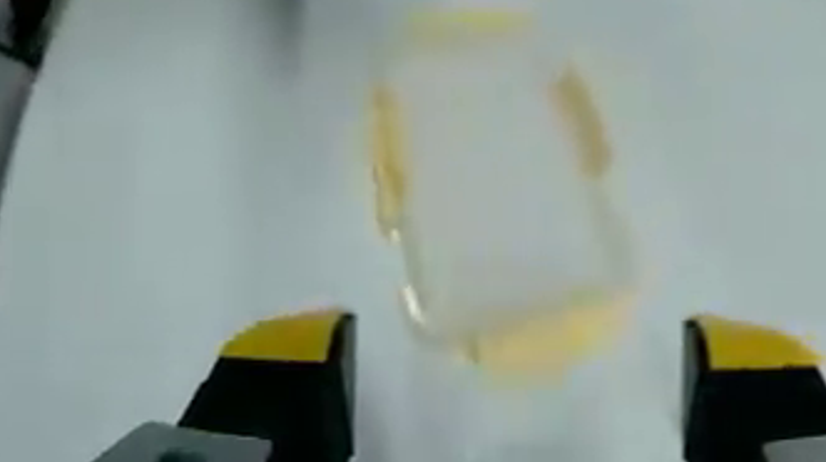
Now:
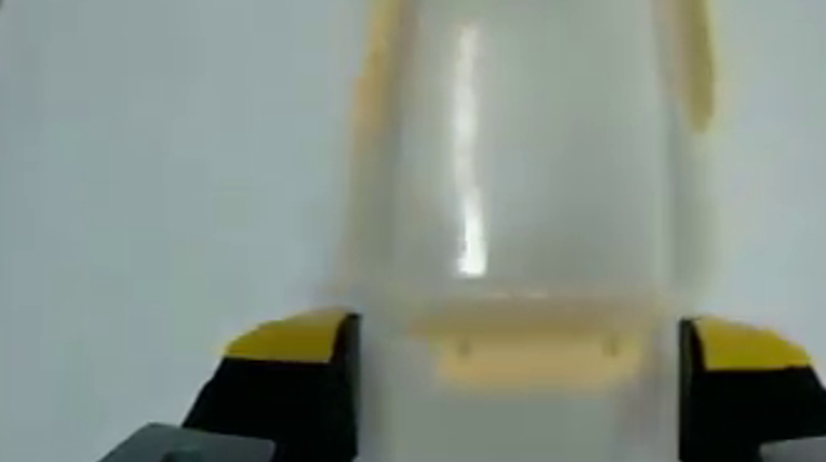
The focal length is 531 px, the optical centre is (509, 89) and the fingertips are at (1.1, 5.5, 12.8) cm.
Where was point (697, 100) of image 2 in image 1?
[600, 169]
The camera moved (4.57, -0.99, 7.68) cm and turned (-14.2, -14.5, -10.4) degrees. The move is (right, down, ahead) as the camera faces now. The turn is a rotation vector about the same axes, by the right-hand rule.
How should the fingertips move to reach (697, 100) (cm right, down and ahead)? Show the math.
Match in image 1: (600, 169)
Lens distortion: too large to triangulate
Depth by eye ≈ 17.4 cm
Right of the camera ≈ 6.4 cm
Down from the camera ≈ 0.4 cm
From the fingertips = (right, down, depth) - fingertips = (6.4, 0.4, 17.4) - (1.1, 5.5, 12.8) = (5.3, -5.1, 4.6) cm
Between the fingers? no
